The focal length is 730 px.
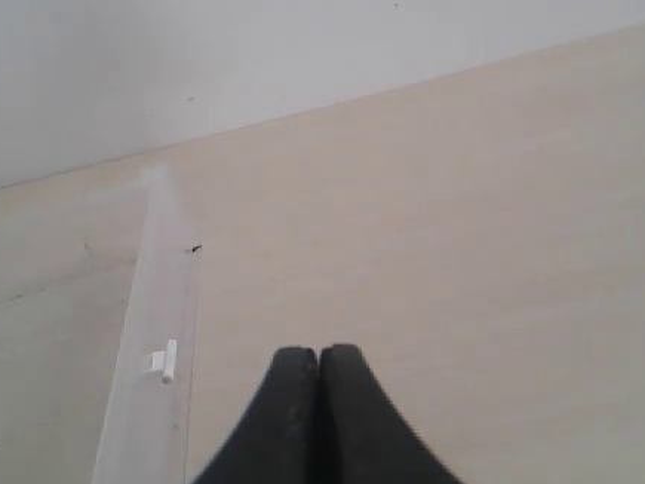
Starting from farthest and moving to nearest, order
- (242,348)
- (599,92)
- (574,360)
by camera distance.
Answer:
(599,92)
(242,348)
(574,360)

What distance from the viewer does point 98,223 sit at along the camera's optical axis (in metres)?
0.516

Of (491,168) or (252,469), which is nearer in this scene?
(252,469)

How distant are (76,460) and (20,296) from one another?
0.188m

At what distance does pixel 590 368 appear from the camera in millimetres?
361

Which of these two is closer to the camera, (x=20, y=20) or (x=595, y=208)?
(x=595, y=208)

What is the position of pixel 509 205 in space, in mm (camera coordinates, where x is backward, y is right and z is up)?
(-486, 124, 24)

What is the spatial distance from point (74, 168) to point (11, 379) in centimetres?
31.1

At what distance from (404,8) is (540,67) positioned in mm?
133

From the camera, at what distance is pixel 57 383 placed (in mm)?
453

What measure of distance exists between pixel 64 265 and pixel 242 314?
157 millimetres

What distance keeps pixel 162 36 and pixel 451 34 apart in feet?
0.859

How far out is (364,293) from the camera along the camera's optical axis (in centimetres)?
44.8

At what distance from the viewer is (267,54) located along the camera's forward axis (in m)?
0.661

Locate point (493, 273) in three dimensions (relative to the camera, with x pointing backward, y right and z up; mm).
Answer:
(-433, 100, -18)

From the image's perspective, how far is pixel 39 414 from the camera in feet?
1.423

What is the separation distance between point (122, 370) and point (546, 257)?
24.7 cm

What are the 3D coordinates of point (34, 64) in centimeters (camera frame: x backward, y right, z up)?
(-65.3, -26.1, 16.1)

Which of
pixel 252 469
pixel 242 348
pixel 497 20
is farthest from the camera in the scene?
pixel 497 20

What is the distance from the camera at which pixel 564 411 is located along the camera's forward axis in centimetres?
34.4

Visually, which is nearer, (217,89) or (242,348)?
(242,348)

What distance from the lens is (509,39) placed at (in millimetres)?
668

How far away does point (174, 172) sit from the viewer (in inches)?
25.92
